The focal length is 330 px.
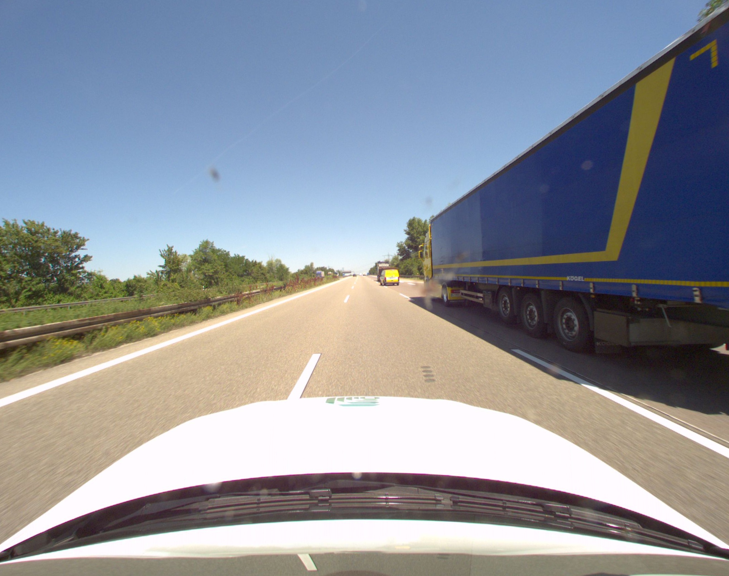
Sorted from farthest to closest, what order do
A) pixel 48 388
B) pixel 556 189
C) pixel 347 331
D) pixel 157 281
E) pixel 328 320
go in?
pixel 157 281 → pixel 328 320 → pixel 347 331 → pixel 556 189 → pixel 48 388

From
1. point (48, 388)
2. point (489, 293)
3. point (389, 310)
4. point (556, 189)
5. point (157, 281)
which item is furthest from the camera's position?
point (157, 281)

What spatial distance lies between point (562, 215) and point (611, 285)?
1654mm

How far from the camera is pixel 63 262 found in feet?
107

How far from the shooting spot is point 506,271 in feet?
27.8

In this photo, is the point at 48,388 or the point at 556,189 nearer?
the point at 48,388

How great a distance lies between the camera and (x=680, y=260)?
13.0 feet

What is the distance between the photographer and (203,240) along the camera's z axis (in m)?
61.5

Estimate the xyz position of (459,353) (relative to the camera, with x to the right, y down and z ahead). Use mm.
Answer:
(1693, 1158, 6147)

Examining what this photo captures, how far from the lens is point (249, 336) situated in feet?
27.1

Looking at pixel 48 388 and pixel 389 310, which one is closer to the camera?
pixel 48 388

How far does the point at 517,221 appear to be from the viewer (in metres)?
7.79

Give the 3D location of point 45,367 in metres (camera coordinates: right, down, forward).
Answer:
(-5.93, 1.45, 5.92)

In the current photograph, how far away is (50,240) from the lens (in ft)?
99.1

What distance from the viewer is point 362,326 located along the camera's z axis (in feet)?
31.1

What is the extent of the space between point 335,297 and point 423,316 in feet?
36.6

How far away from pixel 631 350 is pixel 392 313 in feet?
26.0

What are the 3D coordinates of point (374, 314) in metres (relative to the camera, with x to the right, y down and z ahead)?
(0.34, 0.95, 12.36)

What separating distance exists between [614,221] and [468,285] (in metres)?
8.23

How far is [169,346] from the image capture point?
7.51 m

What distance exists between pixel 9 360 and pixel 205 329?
4.48m

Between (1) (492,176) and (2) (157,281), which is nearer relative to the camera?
(1) (492,176)

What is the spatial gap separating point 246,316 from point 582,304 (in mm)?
10978
